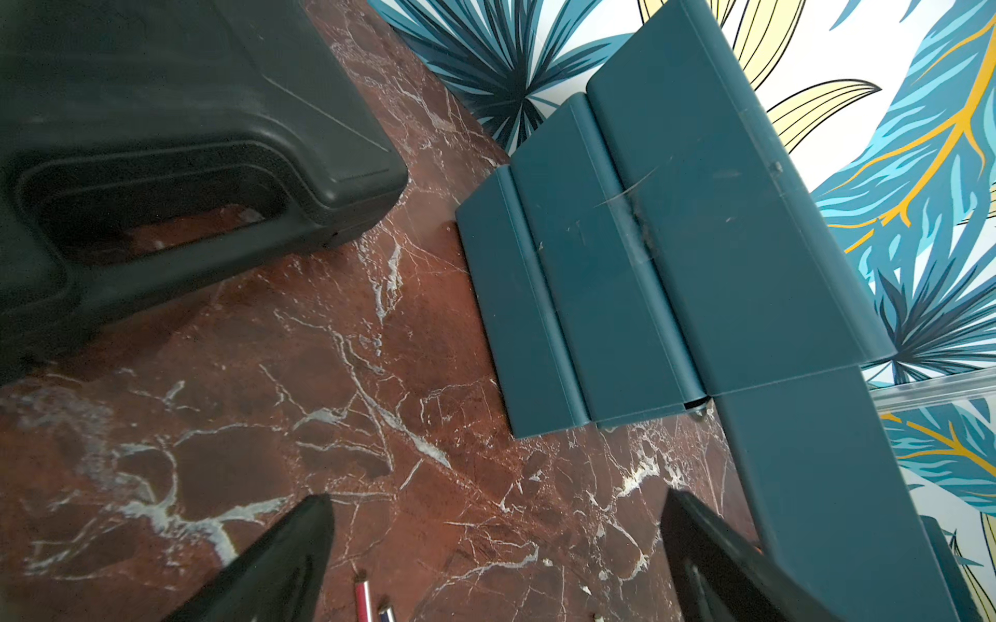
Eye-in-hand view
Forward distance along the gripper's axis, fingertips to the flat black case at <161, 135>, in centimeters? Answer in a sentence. Measured along the approach axis, the fingertips are short of the flat black case at <161, 135> by 8.9 centimeters.
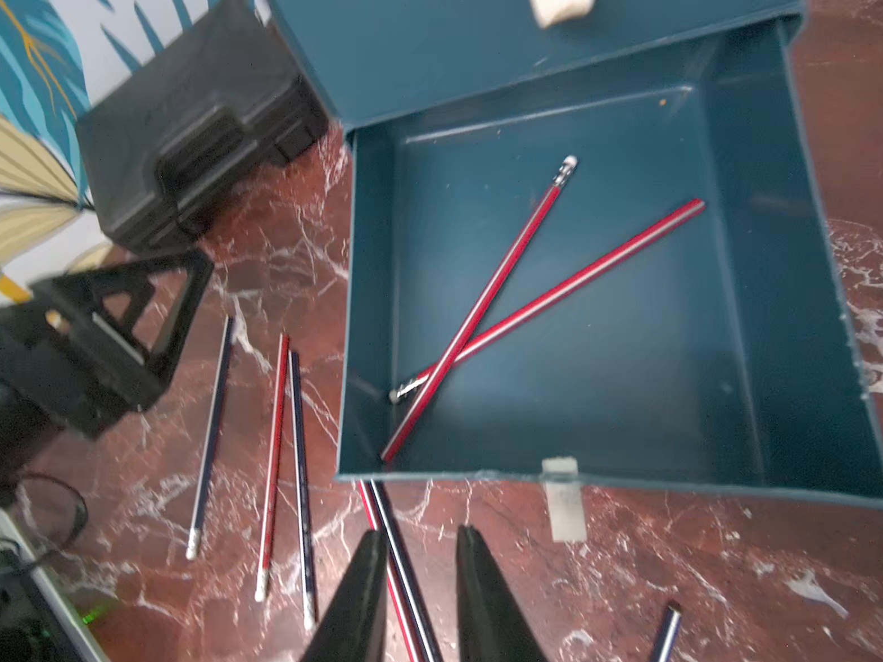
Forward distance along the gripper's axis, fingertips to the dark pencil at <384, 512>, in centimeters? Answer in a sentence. Measured along the approach axis, the fingertips are short of the dark pencil at <384, 512> by 12.3 centimeters.
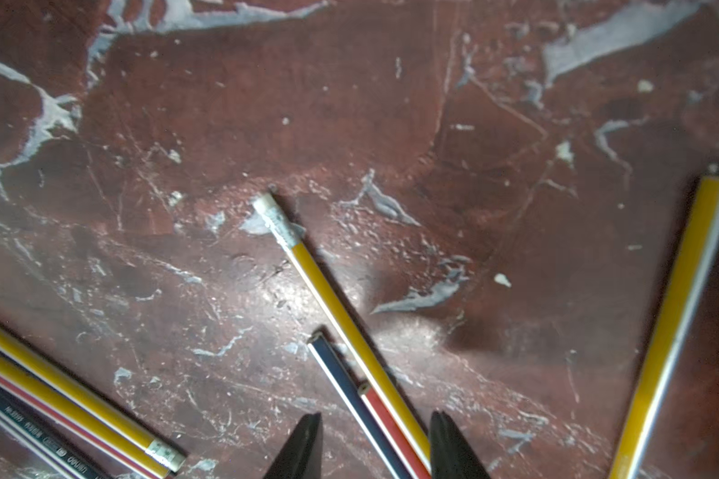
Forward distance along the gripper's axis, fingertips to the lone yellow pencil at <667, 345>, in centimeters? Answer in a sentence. Measured along the approach axis, the fingertips are short of the lone yellow pencil at <667, 345> by 1.1 centimeters.
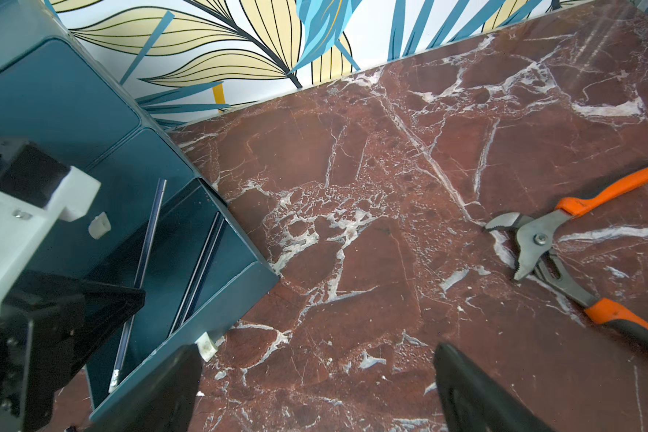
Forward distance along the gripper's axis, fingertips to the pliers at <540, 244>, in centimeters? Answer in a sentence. Measured along the approach axis, the fingertips are short of the pliers at <540, 244> by 13.6 centimeters.
